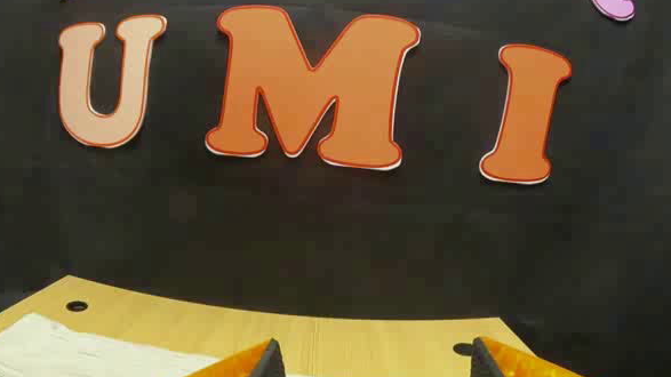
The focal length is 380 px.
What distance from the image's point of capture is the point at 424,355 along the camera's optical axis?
1.974ft

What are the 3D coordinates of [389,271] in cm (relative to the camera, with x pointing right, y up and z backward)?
(11.2, -20.1, -75.6)

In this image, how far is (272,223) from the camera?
2.404ft

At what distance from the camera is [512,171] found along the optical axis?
0.717m

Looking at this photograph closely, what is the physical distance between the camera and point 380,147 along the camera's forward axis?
0.695m

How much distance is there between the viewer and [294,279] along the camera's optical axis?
2.500ft

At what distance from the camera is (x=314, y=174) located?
0.707m

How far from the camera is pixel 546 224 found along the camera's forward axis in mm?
737

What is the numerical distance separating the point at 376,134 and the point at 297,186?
0.191 metres

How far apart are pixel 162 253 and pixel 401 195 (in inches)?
21.23

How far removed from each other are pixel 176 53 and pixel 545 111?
784 mm

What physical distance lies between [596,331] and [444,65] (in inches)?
33.22

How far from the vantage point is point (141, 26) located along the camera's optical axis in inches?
24.76

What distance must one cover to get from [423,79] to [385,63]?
0.082m

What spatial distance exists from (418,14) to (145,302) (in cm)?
91.0

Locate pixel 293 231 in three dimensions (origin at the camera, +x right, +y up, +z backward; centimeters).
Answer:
(-8.7, -9.8, -73.7)

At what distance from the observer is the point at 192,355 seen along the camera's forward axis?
546 millimetres

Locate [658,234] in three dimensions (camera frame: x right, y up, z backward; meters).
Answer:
(0.908, -0.154, -0.731)
